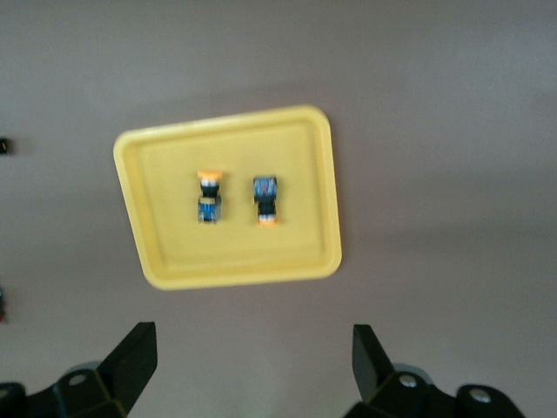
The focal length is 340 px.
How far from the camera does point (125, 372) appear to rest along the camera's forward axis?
0.393ft

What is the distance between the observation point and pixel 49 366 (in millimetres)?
681

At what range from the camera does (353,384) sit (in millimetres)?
628

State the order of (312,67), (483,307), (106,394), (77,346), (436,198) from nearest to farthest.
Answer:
1. (106,394)
2. (312,67)
3. (436,198)
4. (483,307)
5. (77,346)

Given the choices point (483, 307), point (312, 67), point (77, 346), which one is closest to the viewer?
point (312, 67)

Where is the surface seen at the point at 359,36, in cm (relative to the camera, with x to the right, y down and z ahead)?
(11.2, -24.6, 47.2)

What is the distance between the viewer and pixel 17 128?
1.814 ft

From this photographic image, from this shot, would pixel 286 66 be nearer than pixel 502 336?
Yes

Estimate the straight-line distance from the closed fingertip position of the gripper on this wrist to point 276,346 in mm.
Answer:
495

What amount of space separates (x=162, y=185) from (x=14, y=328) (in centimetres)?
44.7

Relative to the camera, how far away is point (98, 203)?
0.576 metres

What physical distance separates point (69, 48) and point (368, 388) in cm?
61.5

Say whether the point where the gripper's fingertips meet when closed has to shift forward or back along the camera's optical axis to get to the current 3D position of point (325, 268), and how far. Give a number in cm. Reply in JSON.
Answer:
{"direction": "forward", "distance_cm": 38.2}

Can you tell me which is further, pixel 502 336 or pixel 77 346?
pixel 77 346

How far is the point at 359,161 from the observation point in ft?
1.700

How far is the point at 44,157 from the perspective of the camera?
0.562 m

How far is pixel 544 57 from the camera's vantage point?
459 millimetres

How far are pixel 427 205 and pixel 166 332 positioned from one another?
51.7 cm

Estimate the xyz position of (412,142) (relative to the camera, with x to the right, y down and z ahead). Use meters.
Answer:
(0.198, -0.102, 0.504)

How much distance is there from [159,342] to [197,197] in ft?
0.995

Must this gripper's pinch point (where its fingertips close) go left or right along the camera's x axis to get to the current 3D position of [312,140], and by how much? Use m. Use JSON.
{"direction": "right", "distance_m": 0.059}

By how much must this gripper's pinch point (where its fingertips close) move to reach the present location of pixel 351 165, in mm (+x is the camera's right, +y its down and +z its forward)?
(120, -129, 358)

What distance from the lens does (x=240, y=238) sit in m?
0.571

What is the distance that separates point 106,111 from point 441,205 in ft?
1.803

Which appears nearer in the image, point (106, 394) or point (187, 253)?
point (106, 394)

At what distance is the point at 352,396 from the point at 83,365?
0.537 metres

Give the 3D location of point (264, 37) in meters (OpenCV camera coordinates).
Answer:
(-0.024, -0.250, 0.483)
